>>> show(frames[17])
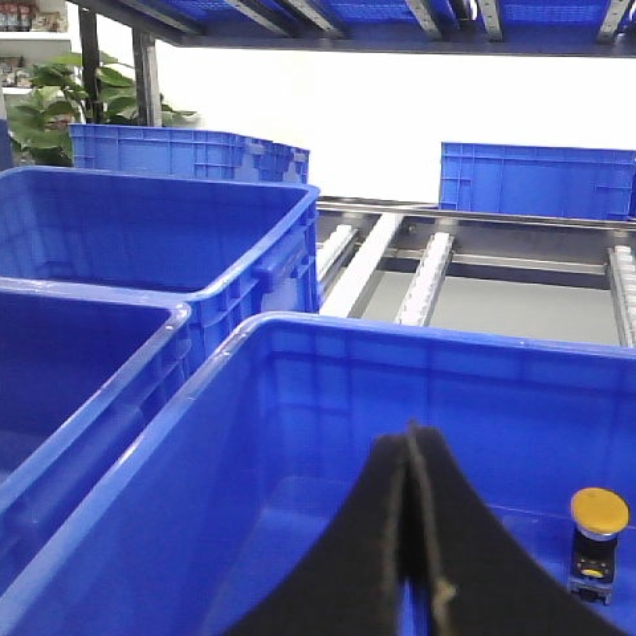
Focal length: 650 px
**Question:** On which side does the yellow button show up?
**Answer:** Right

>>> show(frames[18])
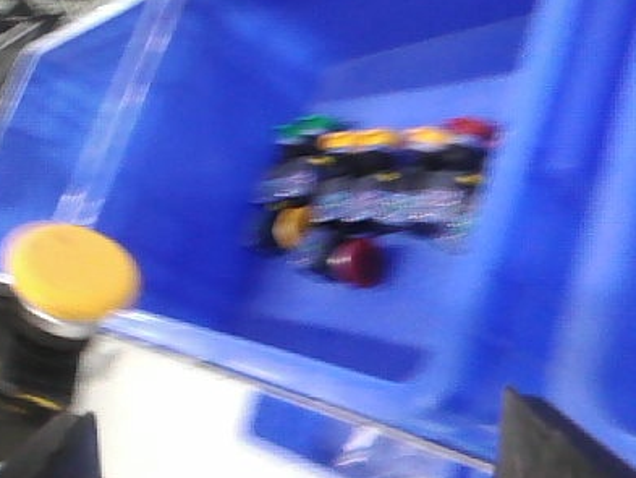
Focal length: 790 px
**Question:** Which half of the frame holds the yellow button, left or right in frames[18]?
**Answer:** Left

